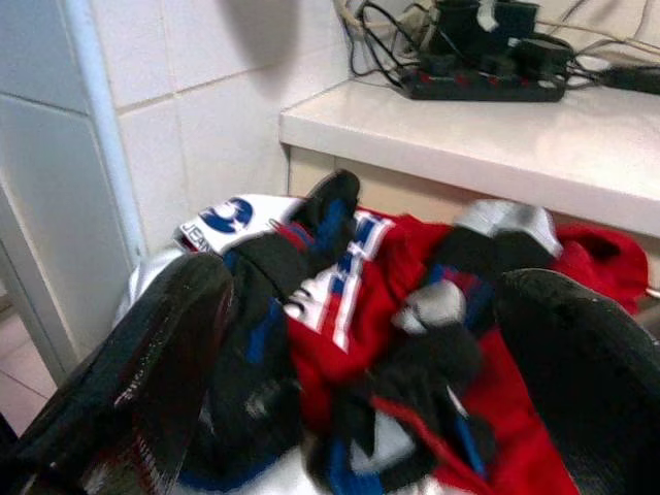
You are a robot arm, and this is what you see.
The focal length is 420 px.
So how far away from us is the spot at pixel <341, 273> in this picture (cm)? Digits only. 24.7
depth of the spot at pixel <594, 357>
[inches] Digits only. 2.6
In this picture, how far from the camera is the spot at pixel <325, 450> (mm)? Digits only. 159
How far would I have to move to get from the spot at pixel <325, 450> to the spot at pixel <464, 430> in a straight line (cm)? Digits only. 5.5
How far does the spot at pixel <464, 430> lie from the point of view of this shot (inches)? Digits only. 6.3
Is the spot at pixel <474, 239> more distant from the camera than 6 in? Yes.
